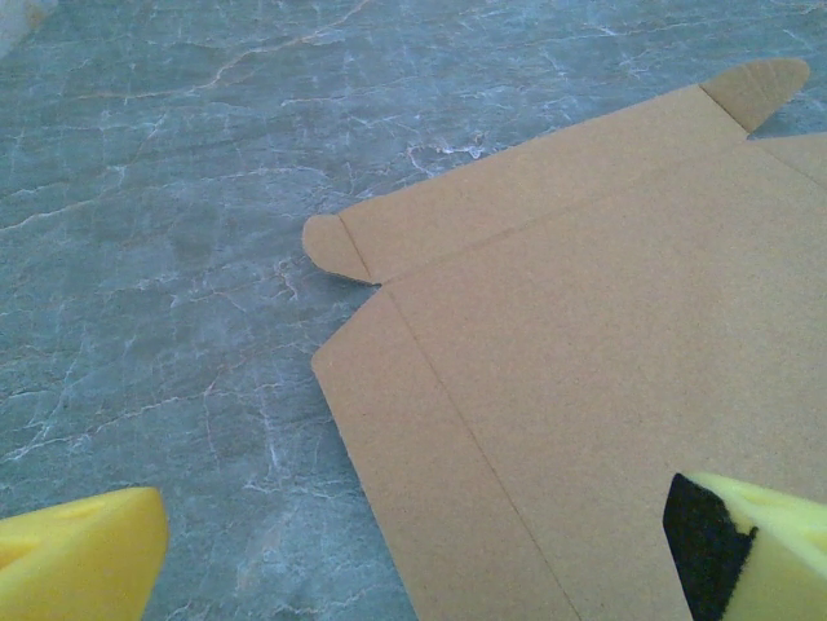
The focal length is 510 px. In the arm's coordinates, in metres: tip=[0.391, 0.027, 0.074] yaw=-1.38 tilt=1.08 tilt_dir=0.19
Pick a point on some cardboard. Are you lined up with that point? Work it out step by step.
Cardboard: at (592, 324)
Where the gripper would land, going straight down: (418, 563)
Offset right in the picture ≈ 0.065 m
Offset up in the picture ≈ 0.080 m
Picture right, in the arm's axes = (cos(yaw), sin(yaw)) = (cos(-1.38), sin(-1.38)) = (0.190, -0.982)
Picture up, in the arm's axes = (-sin(yaw), cos(yaw)) = (0.982, 0.190)
Move = offset right · picture right + offset up · picture up = 0.065 · (0.190, -0.982) + 0.080 · (0.982, 0.190) = (0.091, -0.049) m
New position = tip + move = (0.391, 0.027) + (0.091, -0.049) = (0.482, -0.022) m
Length of the move = √(0.091² + (-0.049)²) = 0.103 m
Lined up (within 0.02 m)? 0.103 ≥ 0.02, so no
